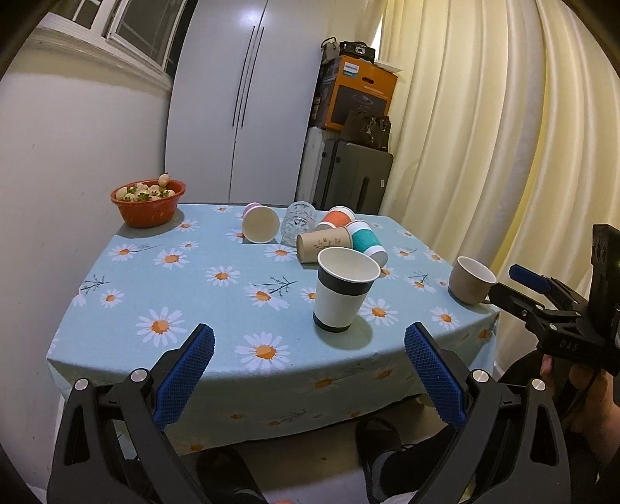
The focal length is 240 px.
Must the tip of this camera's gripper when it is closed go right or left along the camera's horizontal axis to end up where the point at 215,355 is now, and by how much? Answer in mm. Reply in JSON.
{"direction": "left", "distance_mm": 103}

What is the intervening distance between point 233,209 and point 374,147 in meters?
1.064

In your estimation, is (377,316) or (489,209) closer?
(377,316)

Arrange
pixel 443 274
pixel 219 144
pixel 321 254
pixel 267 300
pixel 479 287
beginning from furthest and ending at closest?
pixel 219 144
pixel 443 274
pixel 479 287
pixel 267 300
pixel 321 254

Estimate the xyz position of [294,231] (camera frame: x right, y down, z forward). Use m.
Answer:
(-0.032, -0.055, 0.468)

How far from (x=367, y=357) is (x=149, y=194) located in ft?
1.545

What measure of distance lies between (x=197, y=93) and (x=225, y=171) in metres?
0.637

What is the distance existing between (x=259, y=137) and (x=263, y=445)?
1.713 metres

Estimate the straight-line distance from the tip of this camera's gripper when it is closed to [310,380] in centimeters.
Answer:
16.7

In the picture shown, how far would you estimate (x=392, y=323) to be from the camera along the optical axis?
33.3 cm

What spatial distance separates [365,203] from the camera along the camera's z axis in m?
1.449

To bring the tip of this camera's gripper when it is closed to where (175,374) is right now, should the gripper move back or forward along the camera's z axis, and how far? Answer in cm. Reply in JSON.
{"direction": "back", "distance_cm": 6.1}

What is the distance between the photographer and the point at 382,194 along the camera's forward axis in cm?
145.2

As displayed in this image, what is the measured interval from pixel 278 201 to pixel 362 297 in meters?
1.660

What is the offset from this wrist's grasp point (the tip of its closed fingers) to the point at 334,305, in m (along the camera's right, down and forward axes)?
(0.027, 0.019, 0.142)

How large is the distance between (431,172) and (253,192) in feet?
4.066

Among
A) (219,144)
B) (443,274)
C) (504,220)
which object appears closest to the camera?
(443,274)

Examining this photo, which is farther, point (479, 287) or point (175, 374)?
point (479, 287)

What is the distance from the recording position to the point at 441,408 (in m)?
0.067

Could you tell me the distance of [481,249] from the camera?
82.4 cm

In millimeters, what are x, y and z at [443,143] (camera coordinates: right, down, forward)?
(708, -619, 1027)

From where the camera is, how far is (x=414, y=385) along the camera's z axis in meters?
0.419

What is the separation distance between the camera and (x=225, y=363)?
22.4 centimetres

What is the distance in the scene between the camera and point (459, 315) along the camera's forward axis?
0.372 m

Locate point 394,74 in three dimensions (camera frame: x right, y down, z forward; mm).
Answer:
(581, -1282, 1211)

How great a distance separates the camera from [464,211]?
95.4cm
